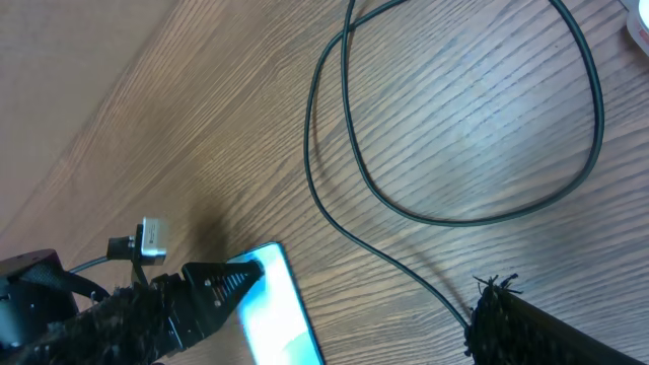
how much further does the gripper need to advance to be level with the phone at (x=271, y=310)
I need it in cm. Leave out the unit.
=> 20.4
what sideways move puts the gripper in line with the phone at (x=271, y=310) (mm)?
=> left 58
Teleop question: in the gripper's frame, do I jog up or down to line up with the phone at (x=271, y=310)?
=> down
